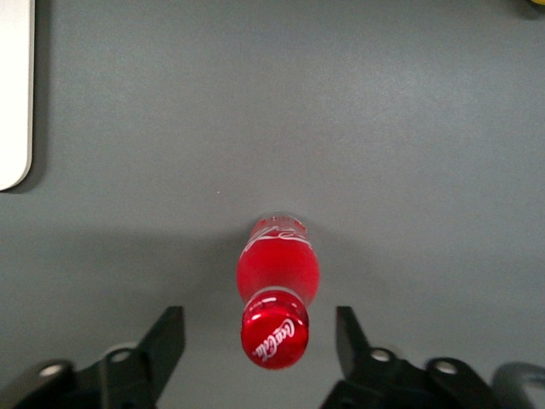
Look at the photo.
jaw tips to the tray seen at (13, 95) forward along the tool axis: 0.16 m
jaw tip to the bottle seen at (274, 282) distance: 0.02 m
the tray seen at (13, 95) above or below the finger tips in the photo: Above
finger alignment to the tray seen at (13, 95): Left by 0.23 m; up by 0.13 m
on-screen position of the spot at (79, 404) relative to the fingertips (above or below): Below
